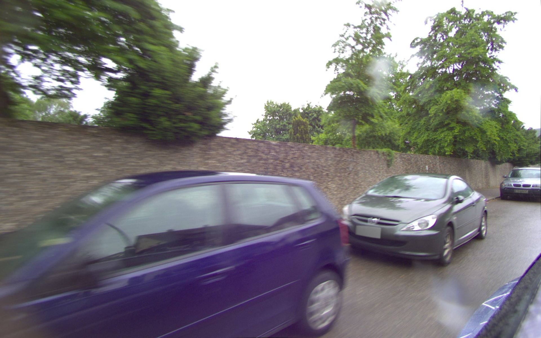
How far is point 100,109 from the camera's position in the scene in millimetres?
5199

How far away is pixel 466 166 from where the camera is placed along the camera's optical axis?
18.8 m

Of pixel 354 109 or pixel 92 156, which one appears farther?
pixel 354 109

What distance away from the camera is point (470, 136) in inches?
672

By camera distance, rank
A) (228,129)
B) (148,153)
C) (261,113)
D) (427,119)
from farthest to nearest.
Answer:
(261,113)
(427,119)
(228,129)
(148,153)

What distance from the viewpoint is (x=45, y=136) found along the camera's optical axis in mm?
4505

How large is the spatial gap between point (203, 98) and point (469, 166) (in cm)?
2057

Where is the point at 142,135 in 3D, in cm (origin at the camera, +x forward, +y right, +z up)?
(547, -244, 56)

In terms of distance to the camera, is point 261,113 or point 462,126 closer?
point 462,126

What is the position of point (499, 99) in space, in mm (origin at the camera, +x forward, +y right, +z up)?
(18475, 15353, 4235)

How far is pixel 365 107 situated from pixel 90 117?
26.1ft

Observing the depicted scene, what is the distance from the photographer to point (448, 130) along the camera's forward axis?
16.1m

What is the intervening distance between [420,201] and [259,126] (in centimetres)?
4193

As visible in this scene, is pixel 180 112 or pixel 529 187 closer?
pixel 180 112

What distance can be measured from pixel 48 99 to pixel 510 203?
1816 centimetres

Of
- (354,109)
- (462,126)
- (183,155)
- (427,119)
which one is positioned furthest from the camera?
(427,119)

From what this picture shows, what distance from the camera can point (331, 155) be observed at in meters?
9.31

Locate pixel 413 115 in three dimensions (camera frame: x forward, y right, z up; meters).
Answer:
(19.54, 10.26, 3.38)

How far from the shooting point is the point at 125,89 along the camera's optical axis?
4.80 meters

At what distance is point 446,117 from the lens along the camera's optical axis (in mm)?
17133

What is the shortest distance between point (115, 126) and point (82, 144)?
1.99ft

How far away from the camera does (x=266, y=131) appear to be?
4621 centimetres

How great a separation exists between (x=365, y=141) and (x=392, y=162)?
3.06 metres
